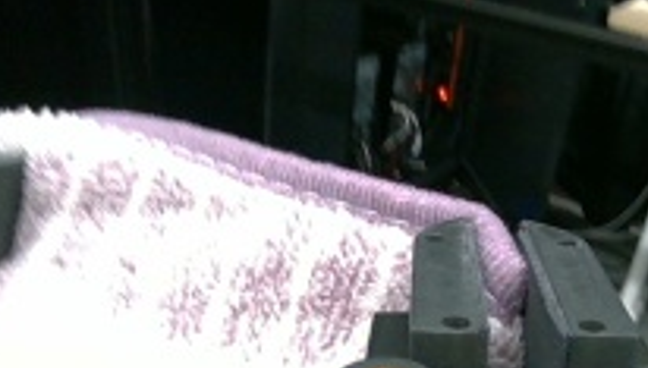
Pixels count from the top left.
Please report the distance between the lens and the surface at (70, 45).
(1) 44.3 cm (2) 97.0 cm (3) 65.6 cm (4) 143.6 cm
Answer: (4) 143.6 cm
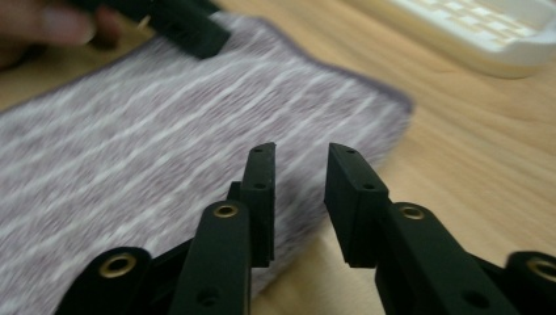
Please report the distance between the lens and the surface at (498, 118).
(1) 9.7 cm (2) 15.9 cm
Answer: (2) 15.9 cm
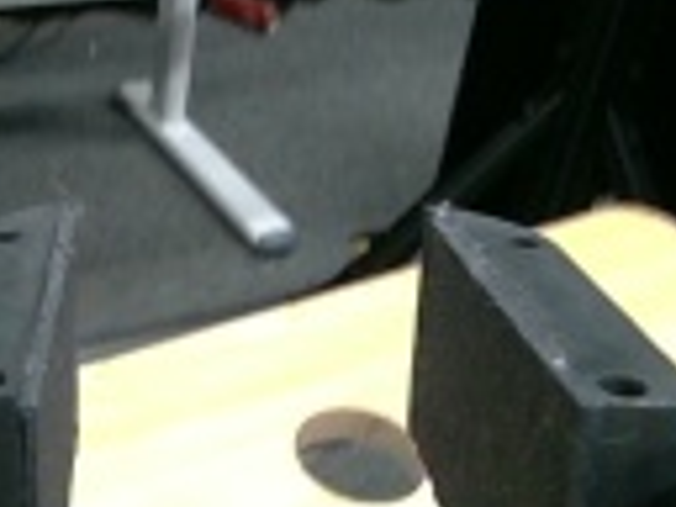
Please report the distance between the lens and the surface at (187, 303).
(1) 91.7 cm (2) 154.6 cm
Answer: (2) 154.6 cm
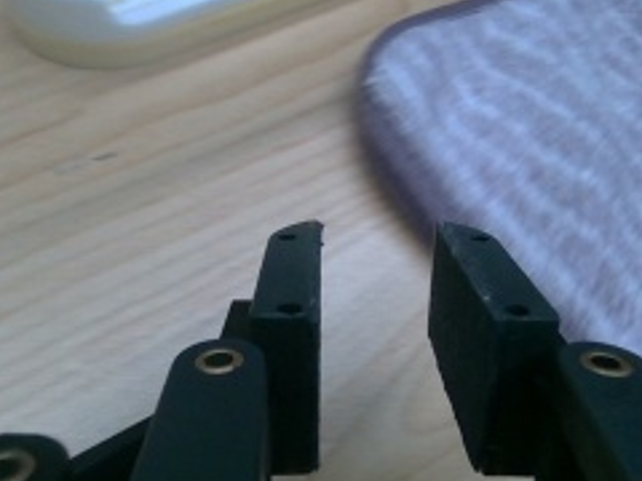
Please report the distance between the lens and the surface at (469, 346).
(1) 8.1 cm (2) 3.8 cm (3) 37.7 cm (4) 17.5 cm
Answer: (1) 8.1 cm
